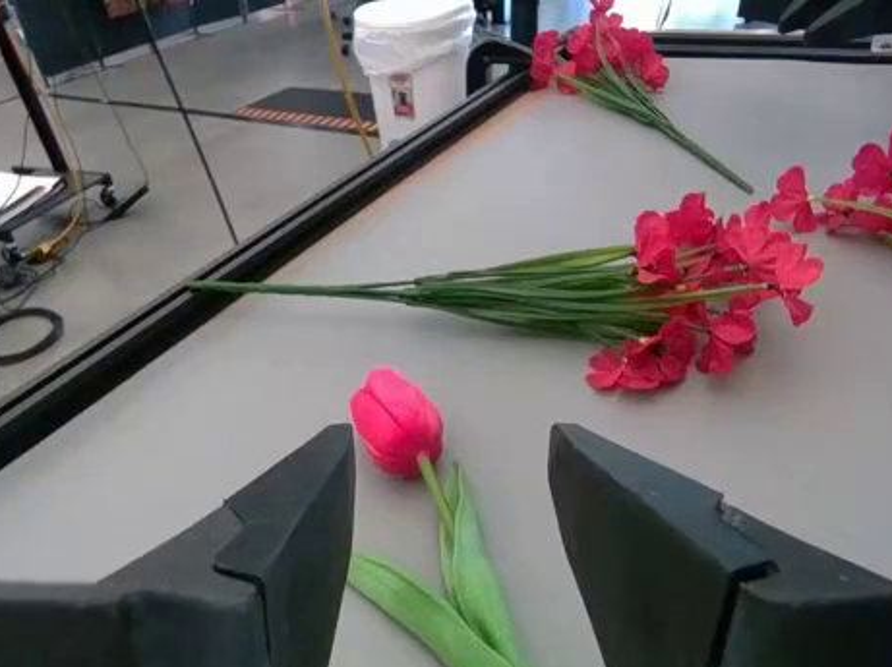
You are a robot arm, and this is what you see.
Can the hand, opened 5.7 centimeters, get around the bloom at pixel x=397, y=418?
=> Yes.
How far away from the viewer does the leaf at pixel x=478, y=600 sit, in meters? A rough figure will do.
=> About 0.20 meters.
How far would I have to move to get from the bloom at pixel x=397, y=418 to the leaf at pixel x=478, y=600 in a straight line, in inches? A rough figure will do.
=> About 3 inches.
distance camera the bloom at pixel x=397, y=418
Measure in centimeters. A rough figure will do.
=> About 23 centimeters.
